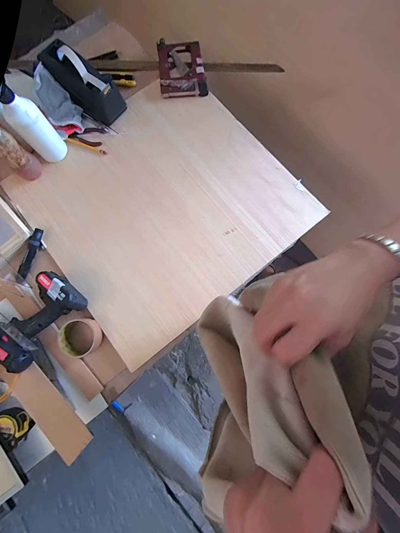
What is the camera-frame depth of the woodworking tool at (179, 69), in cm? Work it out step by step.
Opposite edges: (182, 42), (182, 97)
True size parallel to the image plane: about 15.1 cm
Size in the image = 97 - 42 = 55 px
Focal length: about 250 px
Depth = focal length * true size / size in the image = 250 * 15.1 / 55 = 68.6 cm
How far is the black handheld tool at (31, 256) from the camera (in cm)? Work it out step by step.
Opposite edges: (40, 228), (21, 284)
True size parallel to the image plane: about 14.2 cm
Size in the image = sqrt((40 - 21)^2 + (284 - 228)^2) = 59 px
Depth = focal length * true size / size in the image = 250 * 14.2 / 59 = 60.2 cm
